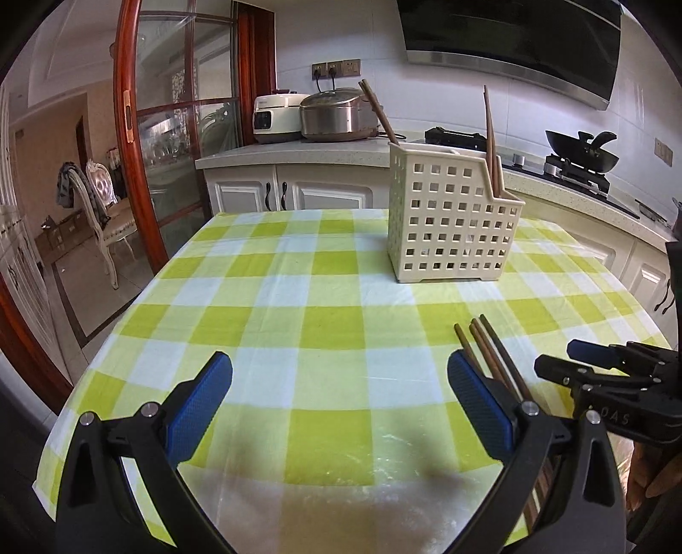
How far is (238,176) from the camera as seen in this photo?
837mm

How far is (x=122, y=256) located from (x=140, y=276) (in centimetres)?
50.7

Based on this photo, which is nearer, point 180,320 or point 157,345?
point 157,345

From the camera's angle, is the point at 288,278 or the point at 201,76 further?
the point at 201,76

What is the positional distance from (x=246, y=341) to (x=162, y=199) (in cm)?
104.2

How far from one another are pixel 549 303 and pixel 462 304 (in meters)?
0.131

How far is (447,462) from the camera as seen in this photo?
131 millimetres

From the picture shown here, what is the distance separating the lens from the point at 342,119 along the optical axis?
0.779 meters

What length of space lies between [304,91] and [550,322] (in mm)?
1397

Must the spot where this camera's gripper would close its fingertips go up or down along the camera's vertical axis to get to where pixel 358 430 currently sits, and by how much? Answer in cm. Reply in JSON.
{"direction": "down", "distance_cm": 6.7}

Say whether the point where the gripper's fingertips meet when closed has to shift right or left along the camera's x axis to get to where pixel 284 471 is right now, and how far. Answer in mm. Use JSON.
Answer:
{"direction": "left", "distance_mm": 35}

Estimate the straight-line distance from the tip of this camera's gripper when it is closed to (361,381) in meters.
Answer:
0.076

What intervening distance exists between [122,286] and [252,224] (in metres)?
1.994

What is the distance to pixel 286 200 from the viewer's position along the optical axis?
81.1 centimetres

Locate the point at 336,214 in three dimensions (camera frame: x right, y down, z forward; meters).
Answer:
(-0.006, -0.123, 0.476)

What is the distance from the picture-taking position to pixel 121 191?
2.241 metres

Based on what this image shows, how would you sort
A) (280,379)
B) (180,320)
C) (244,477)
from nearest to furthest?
(244,477)
(280,379)
(180,320)

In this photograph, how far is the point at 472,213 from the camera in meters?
0.240

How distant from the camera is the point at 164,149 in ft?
2.724

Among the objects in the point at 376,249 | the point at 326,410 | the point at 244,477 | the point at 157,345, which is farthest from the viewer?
the point at 376,249

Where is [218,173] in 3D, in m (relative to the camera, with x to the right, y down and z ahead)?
(-0.463, -0.408, 0.867)

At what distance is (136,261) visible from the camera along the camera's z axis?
6.339ft

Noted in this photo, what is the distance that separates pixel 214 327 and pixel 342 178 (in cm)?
57.1

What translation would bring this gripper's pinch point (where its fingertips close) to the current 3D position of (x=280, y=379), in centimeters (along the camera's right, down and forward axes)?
(-4.6, 4.3, 6.3)

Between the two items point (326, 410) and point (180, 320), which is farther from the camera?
point (180, 320)

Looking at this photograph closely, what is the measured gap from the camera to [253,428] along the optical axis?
0.157 meters

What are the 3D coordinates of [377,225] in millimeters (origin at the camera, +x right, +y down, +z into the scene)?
(63, -92, 431)
